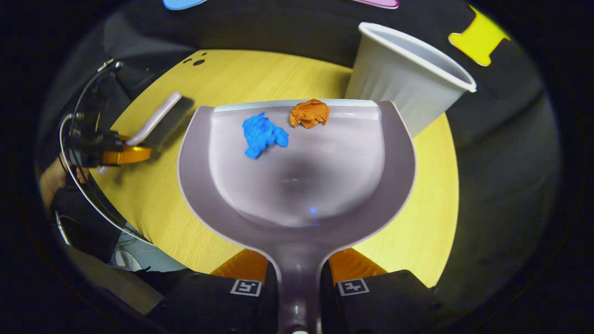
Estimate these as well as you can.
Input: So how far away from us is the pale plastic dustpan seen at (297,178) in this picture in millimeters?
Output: 163 mm
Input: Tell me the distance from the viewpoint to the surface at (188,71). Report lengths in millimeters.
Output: 511 mm
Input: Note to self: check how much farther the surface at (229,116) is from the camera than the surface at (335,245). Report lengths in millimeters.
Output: 63 mm
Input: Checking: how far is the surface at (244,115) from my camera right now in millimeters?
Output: 172 mm
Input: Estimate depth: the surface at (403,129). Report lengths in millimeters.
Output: 137 mm
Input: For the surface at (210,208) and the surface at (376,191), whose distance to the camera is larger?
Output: The surface at (376,191)
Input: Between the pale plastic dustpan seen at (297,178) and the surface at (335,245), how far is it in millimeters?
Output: 78 mm
